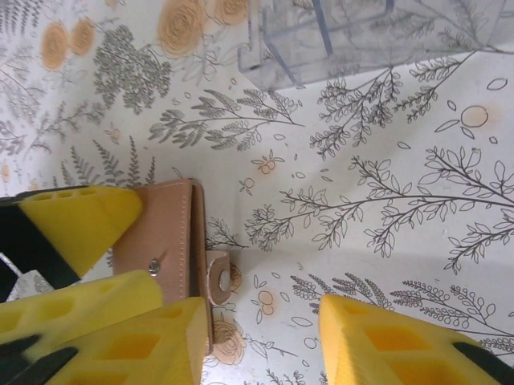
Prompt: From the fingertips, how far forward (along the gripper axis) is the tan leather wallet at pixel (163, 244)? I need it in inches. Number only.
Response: 3.4

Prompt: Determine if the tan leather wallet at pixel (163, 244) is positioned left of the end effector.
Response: Yes.

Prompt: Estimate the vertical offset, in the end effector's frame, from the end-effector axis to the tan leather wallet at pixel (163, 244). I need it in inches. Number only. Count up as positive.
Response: -1.4

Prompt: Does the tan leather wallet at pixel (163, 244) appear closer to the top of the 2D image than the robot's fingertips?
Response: Yes.

